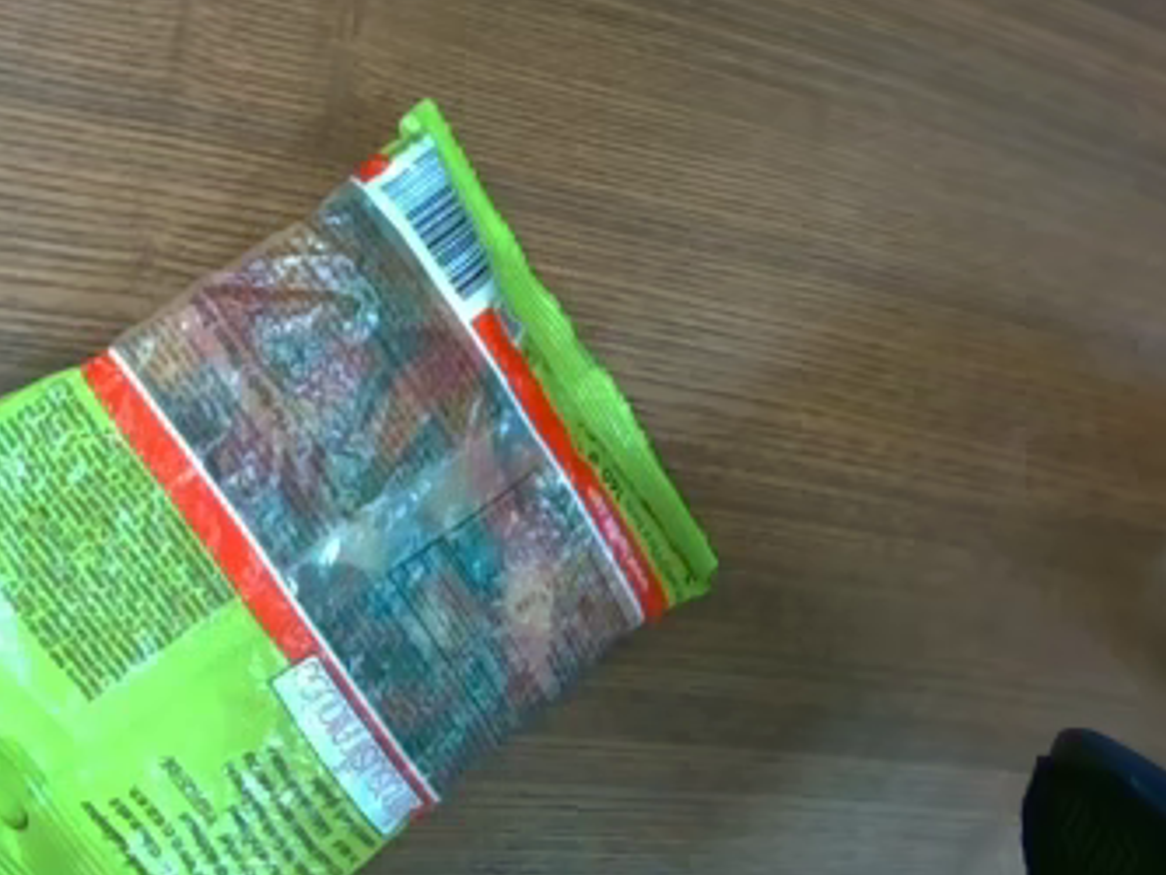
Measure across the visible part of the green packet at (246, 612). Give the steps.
True span ~ 12.6 cm
Endpoints: (87, 366), (392, 836)
Span in the image = sqrt((392 - 87)**2 + (836 - 366)**2) = 560 px
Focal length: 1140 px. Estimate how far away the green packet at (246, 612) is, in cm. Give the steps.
Distance = focal length * true span / span in the image = 1140 * 12.6 / 560 = 25.6 cm
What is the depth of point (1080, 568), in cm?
35.1
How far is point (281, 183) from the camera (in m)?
0.265
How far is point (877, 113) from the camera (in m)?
0.319
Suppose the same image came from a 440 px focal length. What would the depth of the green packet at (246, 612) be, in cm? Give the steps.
Distance = focal length * true span / span in the image = 440 * 12.6 / 560 = 9.9 cm
